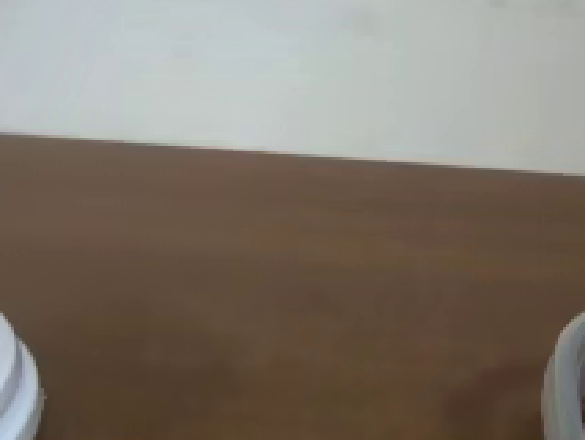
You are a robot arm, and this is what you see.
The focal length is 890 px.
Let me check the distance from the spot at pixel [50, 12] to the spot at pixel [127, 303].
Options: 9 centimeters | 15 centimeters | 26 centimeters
26 centimeters
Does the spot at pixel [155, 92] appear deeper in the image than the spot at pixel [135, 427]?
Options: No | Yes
Yes
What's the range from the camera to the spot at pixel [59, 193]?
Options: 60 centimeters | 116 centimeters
60 centimeters
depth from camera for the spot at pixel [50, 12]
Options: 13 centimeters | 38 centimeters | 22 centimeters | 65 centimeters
65 centimeters
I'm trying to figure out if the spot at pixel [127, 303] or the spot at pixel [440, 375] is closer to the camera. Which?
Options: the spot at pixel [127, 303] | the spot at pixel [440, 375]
the spot at pixel [440, 375]
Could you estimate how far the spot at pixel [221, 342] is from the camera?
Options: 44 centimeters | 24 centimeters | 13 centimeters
44 centimeters
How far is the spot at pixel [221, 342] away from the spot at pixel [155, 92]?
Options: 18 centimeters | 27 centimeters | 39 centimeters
27 centimeters
